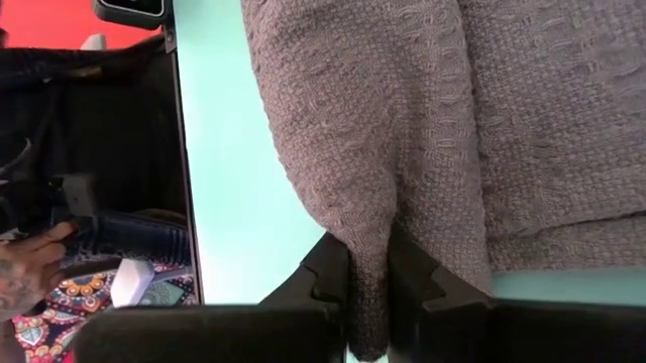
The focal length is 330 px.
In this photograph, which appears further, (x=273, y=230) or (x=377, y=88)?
(x=273, y=230)

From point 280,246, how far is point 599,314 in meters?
0.18

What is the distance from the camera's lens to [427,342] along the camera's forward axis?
0.06m

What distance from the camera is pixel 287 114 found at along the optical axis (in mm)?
96

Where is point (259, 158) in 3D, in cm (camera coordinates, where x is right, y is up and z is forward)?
(-4.1, 1.6, 21.1)

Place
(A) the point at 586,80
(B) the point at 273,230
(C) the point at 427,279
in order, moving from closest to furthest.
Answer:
(C) the point at 427,279 → (A) the point at 586,80 → (B) the point at 273,230

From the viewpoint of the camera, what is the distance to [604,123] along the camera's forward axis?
0.309 ft

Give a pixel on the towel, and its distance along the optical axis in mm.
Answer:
(368, 237), 84 mm

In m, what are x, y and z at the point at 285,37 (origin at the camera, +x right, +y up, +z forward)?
(-0.011, 0.041, 0.093)

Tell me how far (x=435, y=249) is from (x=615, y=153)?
5.8 cm

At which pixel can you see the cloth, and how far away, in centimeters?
(405, 120), 10.1 centimeters

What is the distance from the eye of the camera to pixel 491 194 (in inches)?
4.44

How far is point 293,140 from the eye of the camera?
96mm

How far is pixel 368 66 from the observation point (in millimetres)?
96

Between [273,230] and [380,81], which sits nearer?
[380,81]

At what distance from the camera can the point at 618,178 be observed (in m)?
0.09

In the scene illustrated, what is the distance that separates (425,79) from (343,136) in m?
0.03

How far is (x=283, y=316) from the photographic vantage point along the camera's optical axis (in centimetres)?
3.5
